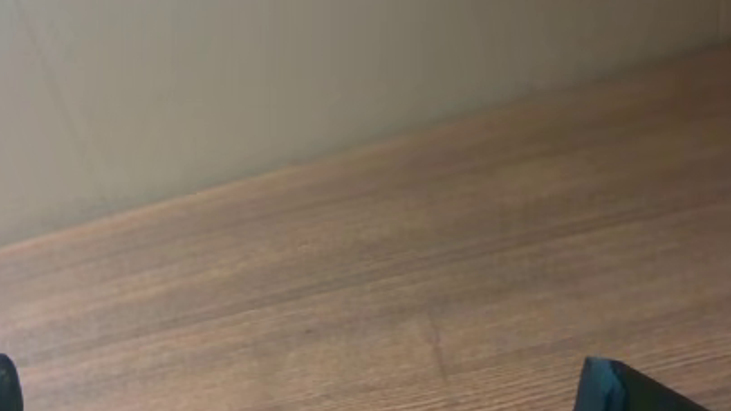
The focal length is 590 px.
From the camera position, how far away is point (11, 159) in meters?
0.583

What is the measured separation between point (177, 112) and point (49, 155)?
0.482ft

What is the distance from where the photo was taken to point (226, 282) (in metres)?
0.462

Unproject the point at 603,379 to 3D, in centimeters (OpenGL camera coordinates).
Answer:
(3.6, -2.7, -9.5)

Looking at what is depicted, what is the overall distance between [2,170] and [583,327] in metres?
0.573

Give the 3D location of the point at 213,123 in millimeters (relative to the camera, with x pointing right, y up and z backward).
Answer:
(-160, 86, -599)

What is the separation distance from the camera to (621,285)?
36.8cm

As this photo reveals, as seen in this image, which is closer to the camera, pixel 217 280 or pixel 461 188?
pixel 217 280

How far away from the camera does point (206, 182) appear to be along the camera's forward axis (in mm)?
629

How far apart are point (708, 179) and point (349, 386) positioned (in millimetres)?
298

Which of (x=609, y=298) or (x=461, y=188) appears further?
(x=461, y=188)

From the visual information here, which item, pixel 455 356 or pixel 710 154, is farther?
pixel 710 154

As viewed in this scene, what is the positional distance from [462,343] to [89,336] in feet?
0.930

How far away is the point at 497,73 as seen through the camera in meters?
0.621

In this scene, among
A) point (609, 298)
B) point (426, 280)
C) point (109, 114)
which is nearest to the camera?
point (609, 298)

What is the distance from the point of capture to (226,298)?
1.453 feet

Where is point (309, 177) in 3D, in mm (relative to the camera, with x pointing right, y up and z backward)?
(-58, 29, -591)

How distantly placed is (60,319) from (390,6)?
1.364ft

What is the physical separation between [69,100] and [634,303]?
0.526 metres

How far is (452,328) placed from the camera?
0.365m

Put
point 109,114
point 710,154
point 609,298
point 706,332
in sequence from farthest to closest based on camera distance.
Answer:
point 109,114
point 710,154
point 609,298
point 706,332

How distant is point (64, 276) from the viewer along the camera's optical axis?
1.729 feet

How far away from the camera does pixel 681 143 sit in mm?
488
